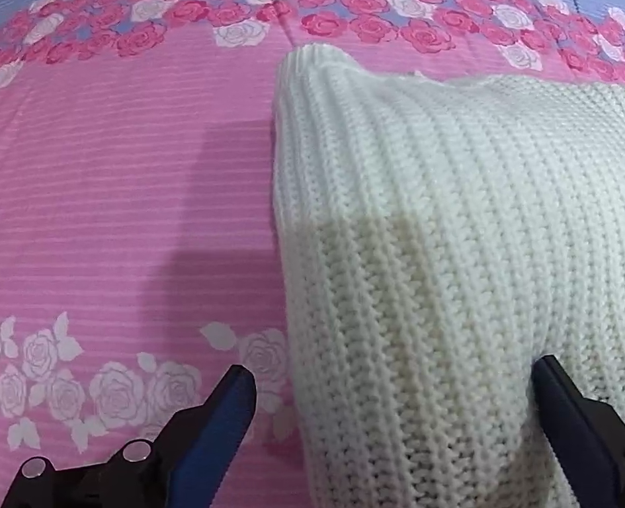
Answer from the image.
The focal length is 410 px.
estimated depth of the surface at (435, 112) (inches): 5.4
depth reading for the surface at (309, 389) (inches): 4.4
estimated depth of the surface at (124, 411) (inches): 5.8
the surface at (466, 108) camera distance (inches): 5.5
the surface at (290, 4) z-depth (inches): 9.8
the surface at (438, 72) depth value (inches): 8.8
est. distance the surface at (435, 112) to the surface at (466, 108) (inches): 0.5
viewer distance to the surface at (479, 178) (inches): 4.7
